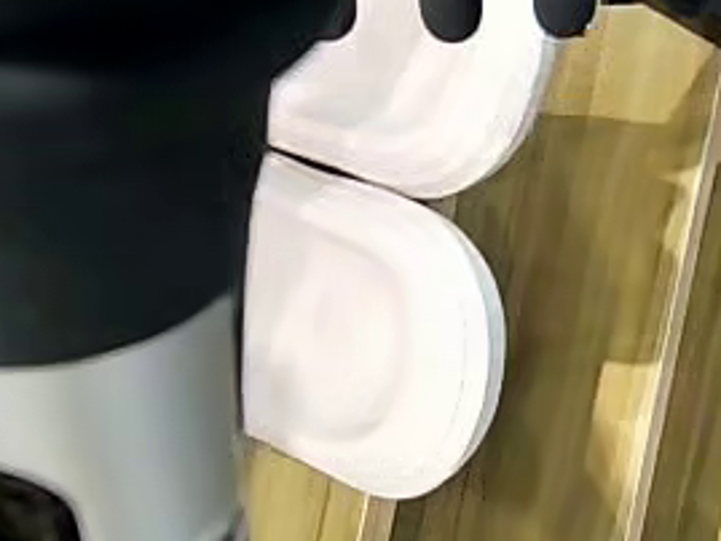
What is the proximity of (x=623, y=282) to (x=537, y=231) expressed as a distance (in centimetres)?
5.2

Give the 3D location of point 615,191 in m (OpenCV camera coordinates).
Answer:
(0.123, -0.038, 0.394)

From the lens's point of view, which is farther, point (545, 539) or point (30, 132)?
point (545, 539)

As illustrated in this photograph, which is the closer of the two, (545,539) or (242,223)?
(242,223)

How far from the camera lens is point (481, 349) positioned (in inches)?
8.94

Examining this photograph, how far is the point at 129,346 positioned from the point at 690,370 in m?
0.55

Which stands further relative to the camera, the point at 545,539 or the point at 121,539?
the point at 545,539

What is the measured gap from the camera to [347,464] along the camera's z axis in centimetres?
26.4

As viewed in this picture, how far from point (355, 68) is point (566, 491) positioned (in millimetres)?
240

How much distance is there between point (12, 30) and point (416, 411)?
8.34 inches

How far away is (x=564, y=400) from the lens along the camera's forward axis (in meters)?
0.41

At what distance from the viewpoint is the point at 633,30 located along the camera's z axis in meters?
0.39

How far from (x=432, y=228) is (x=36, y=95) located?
208mm

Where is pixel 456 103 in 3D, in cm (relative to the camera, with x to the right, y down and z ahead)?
(2.9, -4.9, 24.2)

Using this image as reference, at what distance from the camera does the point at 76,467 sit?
0.05 metres

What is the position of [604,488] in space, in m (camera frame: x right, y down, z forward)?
(0.114, 0.101, 0.392)

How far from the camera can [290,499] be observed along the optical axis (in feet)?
1.02

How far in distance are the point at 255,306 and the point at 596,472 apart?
0.19 m

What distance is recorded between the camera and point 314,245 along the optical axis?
282mm

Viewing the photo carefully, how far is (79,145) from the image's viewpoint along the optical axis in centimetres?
4.2

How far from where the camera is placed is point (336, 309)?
0.28 meters
